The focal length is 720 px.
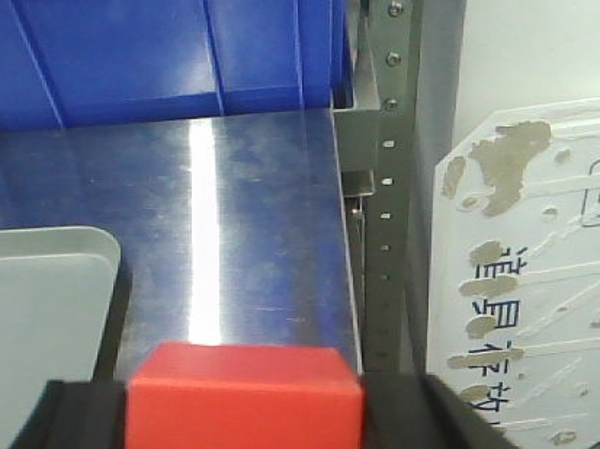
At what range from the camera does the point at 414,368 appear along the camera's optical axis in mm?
1165

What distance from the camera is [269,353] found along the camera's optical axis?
0.113 meters

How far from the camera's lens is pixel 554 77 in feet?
2.635

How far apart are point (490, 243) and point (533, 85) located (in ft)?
0.712

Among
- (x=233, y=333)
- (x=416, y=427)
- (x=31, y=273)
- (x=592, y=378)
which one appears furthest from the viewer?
(x=592, y=378)

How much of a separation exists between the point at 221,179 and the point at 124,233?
3.18 inches

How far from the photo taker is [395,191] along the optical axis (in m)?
0.810

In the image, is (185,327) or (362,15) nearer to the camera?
(185,327)

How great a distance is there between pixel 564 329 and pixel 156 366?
1036mm

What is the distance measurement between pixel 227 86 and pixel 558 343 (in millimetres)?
719

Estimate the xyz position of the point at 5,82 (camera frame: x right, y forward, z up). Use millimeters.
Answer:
(-226, 541, 110)

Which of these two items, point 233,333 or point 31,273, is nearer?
point 233,333

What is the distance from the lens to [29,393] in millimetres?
374

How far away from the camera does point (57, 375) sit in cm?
38.2

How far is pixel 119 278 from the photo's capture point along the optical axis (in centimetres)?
44.1

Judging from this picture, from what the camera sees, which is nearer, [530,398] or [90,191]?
[90,191]

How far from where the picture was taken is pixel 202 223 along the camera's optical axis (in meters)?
0.474

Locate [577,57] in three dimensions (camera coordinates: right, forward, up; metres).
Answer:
(0.289, 0.792, 0.175)

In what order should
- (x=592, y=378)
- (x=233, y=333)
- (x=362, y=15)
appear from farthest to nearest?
(x=592, y=378) > (x=362, y=15) > (x=233, y=333)

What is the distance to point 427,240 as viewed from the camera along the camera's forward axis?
37.04 inches

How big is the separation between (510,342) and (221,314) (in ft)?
2.429

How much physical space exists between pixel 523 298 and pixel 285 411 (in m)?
0.958

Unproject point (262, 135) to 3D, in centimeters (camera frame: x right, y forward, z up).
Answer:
(-2.9, 54.6, 6.7)
